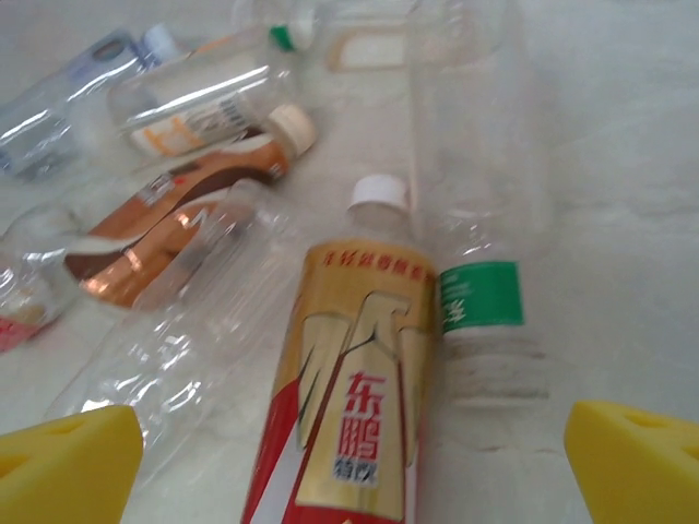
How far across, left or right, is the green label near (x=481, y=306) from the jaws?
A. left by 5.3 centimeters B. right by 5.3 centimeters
B.
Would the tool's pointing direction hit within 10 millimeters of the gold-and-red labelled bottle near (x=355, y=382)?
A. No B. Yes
A.
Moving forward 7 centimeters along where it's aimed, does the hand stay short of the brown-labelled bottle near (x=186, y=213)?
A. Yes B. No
A.
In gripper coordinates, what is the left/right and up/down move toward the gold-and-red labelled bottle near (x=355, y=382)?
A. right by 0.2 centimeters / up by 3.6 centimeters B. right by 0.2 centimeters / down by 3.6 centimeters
B.
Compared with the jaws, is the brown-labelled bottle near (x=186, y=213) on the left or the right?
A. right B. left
B.
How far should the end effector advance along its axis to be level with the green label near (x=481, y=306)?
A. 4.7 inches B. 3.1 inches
B.
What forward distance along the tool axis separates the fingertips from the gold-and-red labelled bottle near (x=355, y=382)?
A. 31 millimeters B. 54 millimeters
B.
